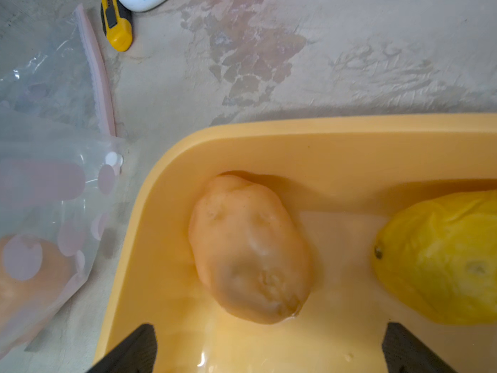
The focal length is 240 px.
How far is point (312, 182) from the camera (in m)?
0.152
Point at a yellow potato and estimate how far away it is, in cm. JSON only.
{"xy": [494, 255], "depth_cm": 9.7}
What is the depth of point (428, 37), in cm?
18.4
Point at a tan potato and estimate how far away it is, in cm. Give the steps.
Position in the image: (250, 248)
Edge pixels: (205, 185), (289, 317)
Apparent size = sqrt((289 - 205)**2 + (317 - 185)**2) = 156 px
Real size ~ 9.1 cm
Depth = focal length * real size / apparent size = 240 * 9.1 / 156 = 14.0 cm
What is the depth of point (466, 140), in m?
0.098
